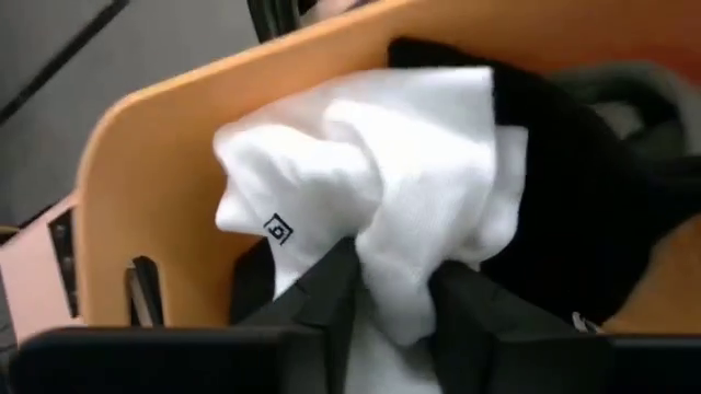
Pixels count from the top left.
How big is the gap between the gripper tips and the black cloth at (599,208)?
Around 67 mm.
